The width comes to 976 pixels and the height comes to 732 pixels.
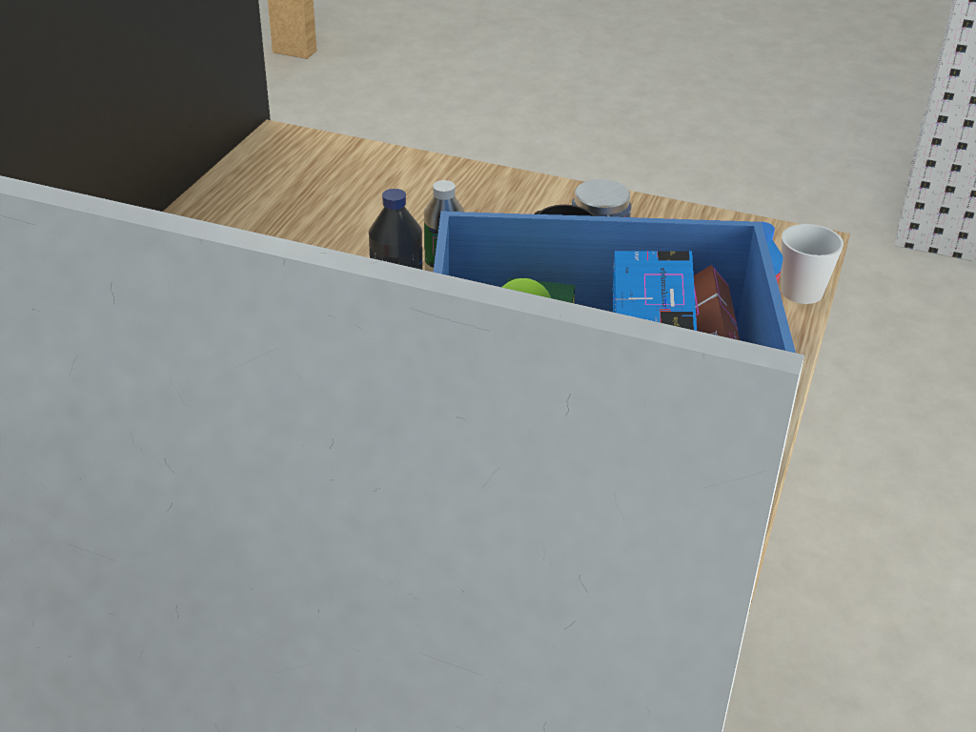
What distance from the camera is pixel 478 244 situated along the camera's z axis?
1.578 m

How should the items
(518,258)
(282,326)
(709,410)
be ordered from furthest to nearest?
(518,258)
(282,326)
(709,410)

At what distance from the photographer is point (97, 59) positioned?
164.4 centimetres

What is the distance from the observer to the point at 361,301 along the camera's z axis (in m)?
0.808

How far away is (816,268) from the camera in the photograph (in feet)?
5.467

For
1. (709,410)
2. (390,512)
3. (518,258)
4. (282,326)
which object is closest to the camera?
(709,410)

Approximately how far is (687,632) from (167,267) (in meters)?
0.442

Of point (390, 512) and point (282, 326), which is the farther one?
point (390, 512)

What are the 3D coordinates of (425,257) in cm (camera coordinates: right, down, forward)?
(-8.7, -15.1, 174.7)

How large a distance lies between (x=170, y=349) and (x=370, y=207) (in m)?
1.025

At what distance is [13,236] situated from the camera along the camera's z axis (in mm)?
889

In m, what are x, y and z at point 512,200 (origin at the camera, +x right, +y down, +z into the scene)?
(0.037, -0.254, 1.920)

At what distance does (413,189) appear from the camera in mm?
1942

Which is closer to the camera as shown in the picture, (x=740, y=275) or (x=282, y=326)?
(x=282, y=326)

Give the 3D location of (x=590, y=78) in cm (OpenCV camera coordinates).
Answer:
(31.4, -88.2, 382.9)

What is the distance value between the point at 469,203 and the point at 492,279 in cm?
33.2

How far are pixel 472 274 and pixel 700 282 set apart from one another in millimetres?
290

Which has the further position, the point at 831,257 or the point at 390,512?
the point at 831,257

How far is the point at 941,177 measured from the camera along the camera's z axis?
295.0 cm

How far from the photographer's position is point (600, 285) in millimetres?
1610

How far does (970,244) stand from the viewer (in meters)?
3.020

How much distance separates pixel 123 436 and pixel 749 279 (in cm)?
86.4

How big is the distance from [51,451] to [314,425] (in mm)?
268
